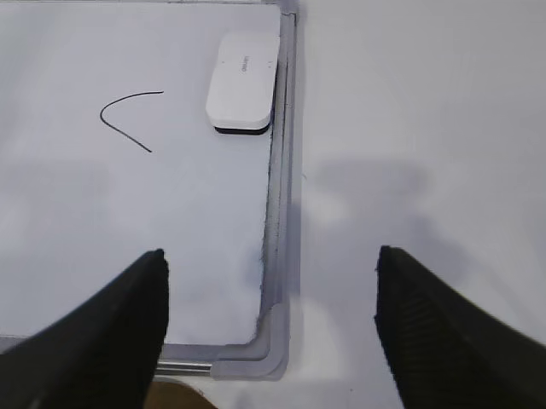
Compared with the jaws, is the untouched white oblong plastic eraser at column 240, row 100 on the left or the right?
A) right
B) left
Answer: B
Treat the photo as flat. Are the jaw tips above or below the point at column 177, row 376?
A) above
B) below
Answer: A
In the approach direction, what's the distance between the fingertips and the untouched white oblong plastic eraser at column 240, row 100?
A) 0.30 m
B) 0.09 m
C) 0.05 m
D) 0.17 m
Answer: A
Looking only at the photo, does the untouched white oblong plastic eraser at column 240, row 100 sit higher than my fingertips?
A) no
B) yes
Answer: B
